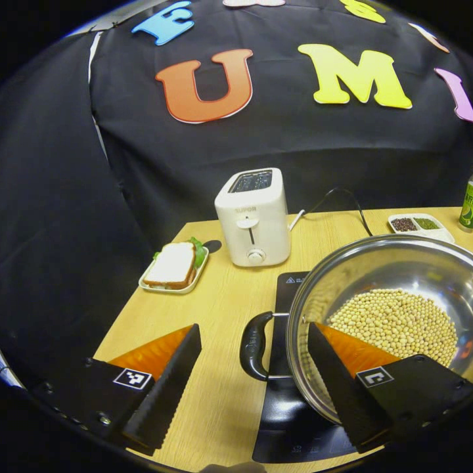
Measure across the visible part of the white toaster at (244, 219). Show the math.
Physical size ≈ 11.6 cm
Opposite edges: (220, 223), (287, 214)
Size in pixels = √((287 - 220)² + (223 - 214)²) = 68 px
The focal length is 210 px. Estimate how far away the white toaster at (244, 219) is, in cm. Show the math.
Depth = focal length · physical size / size in pixels = 210 · 11.6 / 68 = 35.8 cm
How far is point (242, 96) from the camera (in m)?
0.444
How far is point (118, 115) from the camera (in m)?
0.446
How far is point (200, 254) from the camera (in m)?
0.421
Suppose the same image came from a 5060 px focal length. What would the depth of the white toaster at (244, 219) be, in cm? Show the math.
Depth = focal length · physical size / size in pixels = 5060 · 11.6 / 68 = 863.2 cm
